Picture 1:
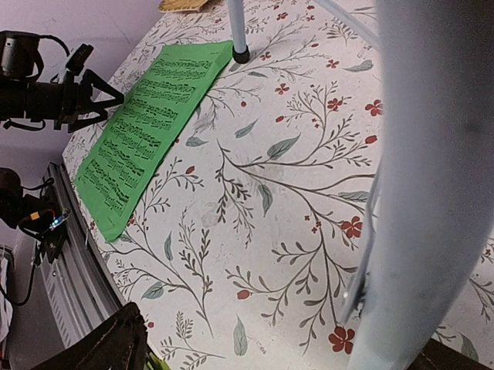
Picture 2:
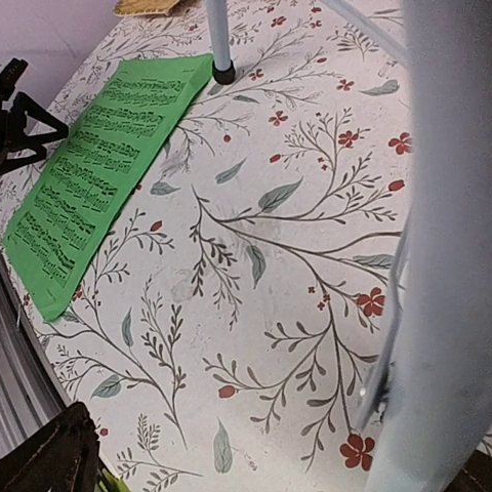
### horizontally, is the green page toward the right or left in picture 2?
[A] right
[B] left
B

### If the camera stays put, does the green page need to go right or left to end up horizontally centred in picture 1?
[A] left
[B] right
B

